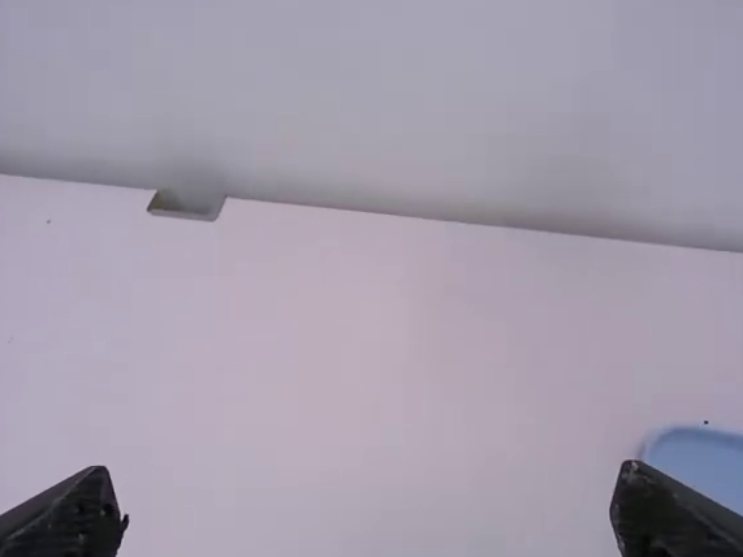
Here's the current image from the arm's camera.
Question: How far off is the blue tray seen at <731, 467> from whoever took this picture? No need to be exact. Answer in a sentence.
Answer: I'd estimate 31 centimetres.

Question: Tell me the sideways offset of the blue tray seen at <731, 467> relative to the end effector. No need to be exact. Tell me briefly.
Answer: 22 centimetres to the right, more or less.

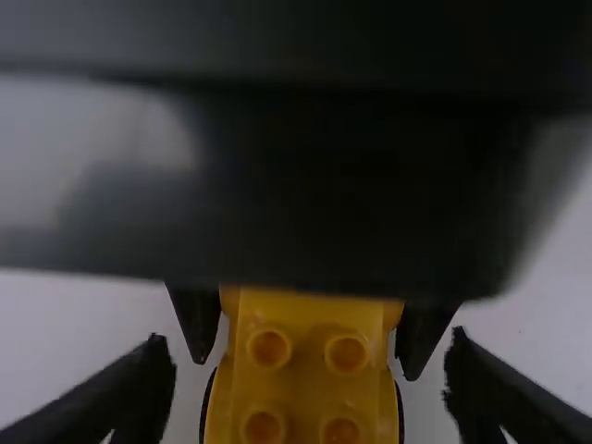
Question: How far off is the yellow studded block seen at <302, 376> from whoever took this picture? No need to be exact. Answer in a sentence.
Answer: I'd estimate 9 centimetres.

